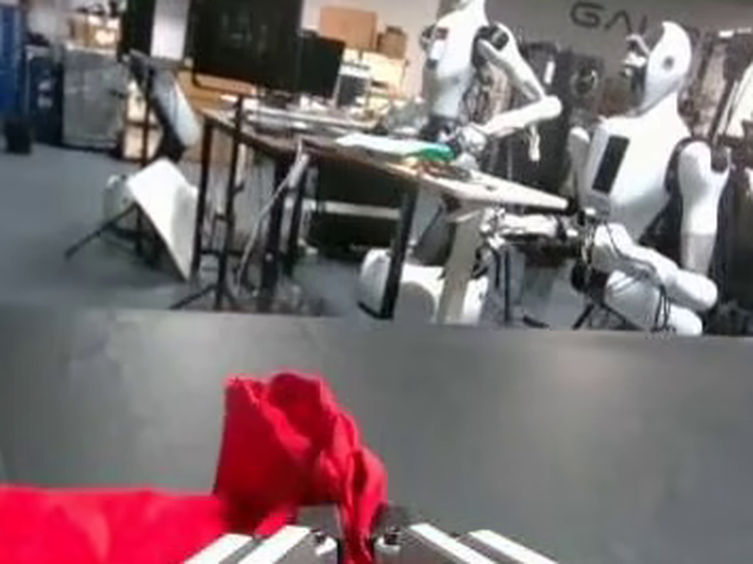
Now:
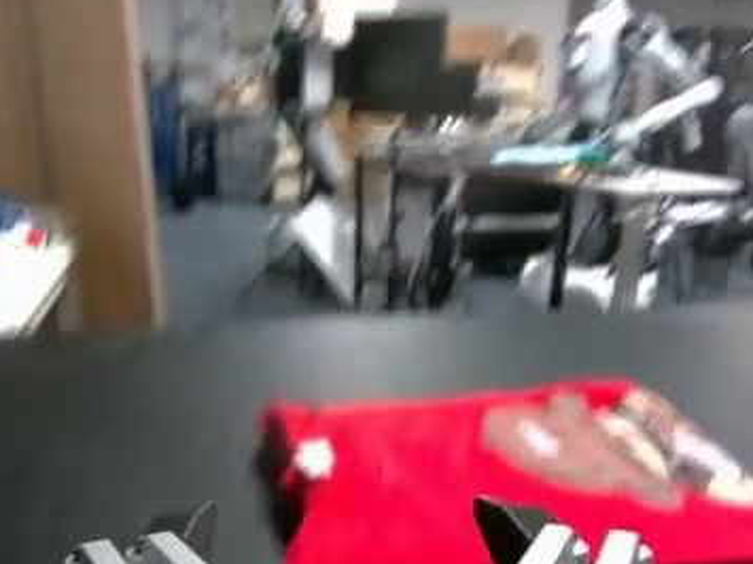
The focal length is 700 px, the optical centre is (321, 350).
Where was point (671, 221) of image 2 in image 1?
[503, 229]
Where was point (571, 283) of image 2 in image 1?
[407, 278]
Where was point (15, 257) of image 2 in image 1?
out of view
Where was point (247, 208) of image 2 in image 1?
[94, 159]
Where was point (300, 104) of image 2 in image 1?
[147, 53]
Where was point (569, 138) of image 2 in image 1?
[419, 133]
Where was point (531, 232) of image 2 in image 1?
[378, 219]
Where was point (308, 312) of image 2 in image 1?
[133, 284]
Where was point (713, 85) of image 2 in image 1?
[555, 103]
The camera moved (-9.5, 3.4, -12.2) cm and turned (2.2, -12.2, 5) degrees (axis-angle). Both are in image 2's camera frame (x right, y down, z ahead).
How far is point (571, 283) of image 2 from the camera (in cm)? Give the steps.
Same point in image 1: (407, 278)
Lens distortion: small
Without the rotation = (407, 278) rotated by (-2.2, 12.2, -5) degrees = (558, 288)
Disparity in x = 558 - 571 = -13 px
Pixels from centre = 558 - 321 = 237 px
Depth = (focal length × move right - pixels from centre × move ahead) / disparity = (700 × (-9.5) - 237 × (-12.2)) / (-13) = (-6650 - (-2891.4)) / (-13) = -3758.6 / (-13) = 289.1 cm
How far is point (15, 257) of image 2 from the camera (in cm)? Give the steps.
Same point in image 1: out of view, so can't triangulate
Depth by eye ≈ 95.6 cm
